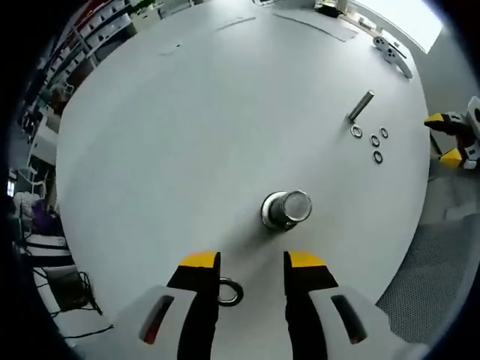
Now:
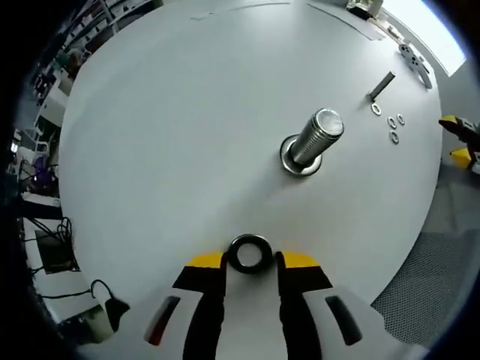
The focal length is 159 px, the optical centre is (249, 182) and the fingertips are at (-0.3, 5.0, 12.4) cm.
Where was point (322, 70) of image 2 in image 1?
[297, 99]
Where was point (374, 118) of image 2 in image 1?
[355, 141]
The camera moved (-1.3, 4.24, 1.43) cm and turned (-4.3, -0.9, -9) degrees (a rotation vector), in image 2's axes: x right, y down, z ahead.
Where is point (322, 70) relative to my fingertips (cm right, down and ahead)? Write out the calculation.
In image 1: (297, 99)
Lens distortion: too large to triangulate
Depth by eye ≈ 16.0 cm
Right of the camera ≈ 10.0 cm
Down from the camera ≈ -15.4 cm
From the fingertips = (right, down, depth) - fingertips = (10.0, -15.4, 16.0) - (-0.3, 5.0, 12.4) = (10.3, -20.4, 3.6) cm
Between the fingers? no
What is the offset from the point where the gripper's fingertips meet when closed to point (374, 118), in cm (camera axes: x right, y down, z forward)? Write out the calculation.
In image 1: (355, 141)
Lens distortion: too large to triangulate
Depth by eye ≈ 14.8 cm
Right of the camera ≈ 16.5 cm
Down from the camera ≈ -8.5 cm
From the fingertips = (right, down, depth) - fingertips = (16.5, -8.5, 14.8) - (-0.3, 5.0, 12.4) = (16.8, -13.5, 2.4) cm
Between the fingers? no
